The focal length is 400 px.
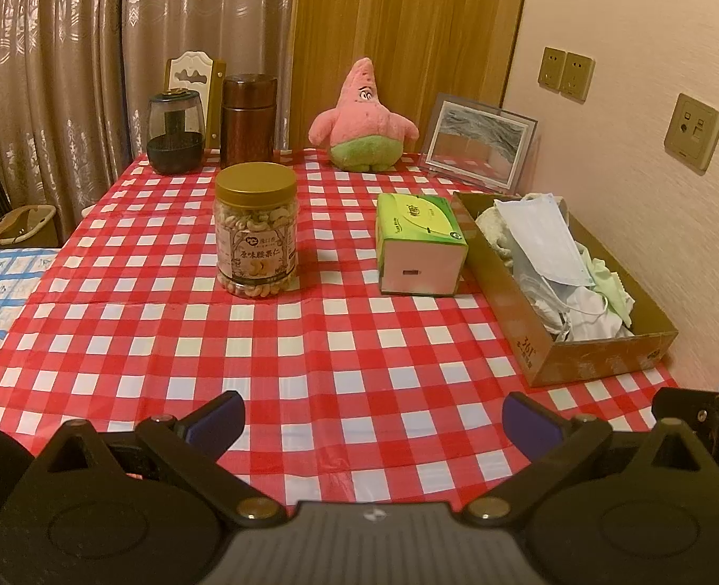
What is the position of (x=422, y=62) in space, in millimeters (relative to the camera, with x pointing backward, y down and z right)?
(-789, -527, 138)

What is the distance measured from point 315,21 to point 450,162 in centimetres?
43.4

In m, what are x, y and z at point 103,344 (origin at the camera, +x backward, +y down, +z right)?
(-0.373, 0.057, -0.287)

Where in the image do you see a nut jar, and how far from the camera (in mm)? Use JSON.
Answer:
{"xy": [256, 230], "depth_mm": 415}

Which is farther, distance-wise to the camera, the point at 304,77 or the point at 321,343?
the point at 304,77

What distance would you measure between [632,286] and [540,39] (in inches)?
23.05

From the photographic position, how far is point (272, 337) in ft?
1.376

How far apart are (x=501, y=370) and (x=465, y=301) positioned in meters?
0.117

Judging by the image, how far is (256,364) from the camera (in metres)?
0.386

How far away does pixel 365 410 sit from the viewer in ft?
1.156

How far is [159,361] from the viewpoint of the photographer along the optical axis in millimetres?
370

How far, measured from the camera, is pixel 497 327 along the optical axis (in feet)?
1.502

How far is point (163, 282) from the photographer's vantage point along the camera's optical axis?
46.8 centimetres

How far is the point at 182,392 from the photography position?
1.132 feet

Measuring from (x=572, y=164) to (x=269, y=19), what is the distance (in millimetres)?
1382

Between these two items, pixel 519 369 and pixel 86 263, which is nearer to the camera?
pixel 519 369

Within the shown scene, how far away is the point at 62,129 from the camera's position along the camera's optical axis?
55.72 inches

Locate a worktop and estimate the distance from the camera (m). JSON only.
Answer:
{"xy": [332, 345], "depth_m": 0.415}

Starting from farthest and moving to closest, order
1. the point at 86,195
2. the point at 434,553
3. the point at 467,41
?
the point at 86,195 > the point at 467,41 > the point at 434,553
